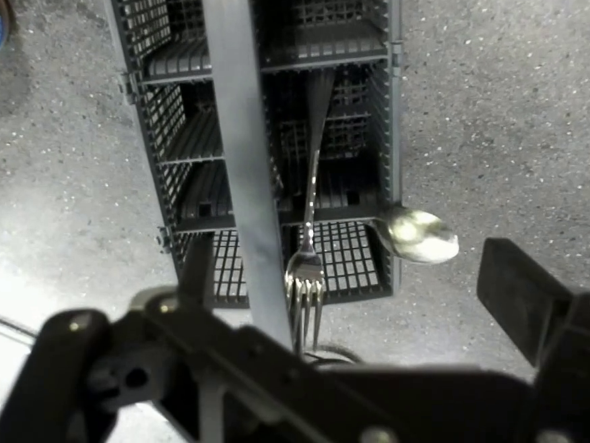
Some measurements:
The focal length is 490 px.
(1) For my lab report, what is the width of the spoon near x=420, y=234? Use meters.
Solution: 0.030 meters
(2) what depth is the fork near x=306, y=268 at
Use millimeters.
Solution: 293 millimeters
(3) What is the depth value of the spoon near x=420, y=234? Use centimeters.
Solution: 28.1 centimeters
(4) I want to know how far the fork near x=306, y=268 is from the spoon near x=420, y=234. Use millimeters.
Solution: 68 millimeters
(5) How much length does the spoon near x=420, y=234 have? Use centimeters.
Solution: 5.5 centimeters
